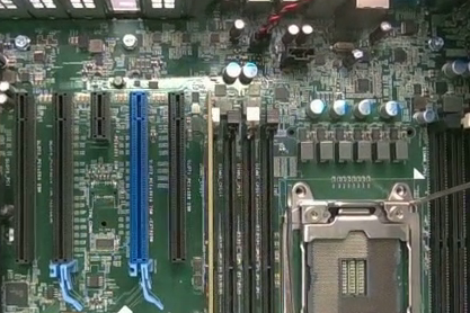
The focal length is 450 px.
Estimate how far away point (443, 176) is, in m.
0.242
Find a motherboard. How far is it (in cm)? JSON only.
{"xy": [106, 200], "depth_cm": 24.0}
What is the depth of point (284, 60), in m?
0.236
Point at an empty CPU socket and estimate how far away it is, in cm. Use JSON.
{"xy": [354, 266], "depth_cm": 24.0}
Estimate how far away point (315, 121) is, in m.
0.243
